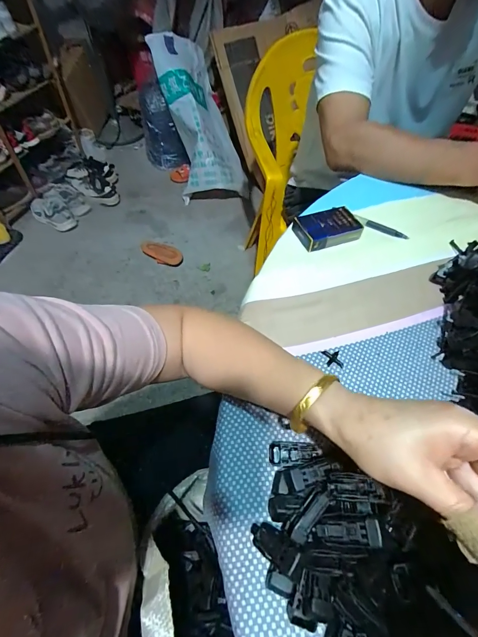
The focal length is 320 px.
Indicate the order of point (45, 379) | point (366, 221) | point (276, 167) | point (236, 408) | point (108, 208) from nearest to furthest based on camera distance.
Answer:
point (45, 379)
point (236, 408)
point (366, 221)
point (276, 167)
point (108, 208)

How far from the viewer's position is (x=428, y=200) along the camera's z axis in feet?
1.819

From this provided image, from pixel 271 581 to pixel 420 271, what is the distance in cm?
41.0

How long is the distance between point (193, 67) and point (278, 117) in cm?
99.5

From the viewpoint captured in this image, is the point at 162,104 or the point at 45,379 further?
the point at 162,104

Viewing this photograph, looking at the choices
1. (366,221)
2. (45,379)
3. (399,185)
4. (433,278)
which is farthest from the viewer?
(399,185)

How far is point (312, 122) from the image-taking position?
879 millimetres

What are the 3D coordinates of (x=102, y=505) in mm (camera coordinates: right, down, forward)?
(-117, 160, 273)

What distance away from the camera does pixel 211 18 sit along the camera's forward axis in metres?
1.946

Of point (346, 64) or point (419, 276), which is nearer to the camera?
point (419, 276)

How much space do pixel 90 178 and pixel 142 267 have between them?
83.8 cm

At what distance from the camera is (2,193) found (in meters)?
1.665

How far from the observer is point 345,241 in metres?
0.473

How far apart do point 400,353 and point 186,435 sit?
0.404 m

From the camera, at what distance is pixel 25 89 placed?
5.152 feet

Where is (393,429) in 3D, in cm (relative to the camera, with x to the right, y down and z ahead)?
(9.3, 6.7, 19.2)

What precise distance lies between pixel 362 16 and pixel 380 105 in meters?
0.176

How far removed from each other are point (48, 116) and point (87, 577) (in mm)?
2366

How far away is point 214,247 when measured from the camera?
1.672 meters

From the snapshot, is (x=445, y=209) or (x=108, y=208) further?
(x=108, y=208)

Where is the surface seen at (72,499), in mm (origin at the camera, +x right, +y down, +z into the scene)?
(-124, 135, 238)

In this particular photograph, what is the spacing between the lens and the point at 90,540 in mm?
256

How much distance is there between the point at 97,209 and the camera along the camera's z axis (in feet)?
6.123
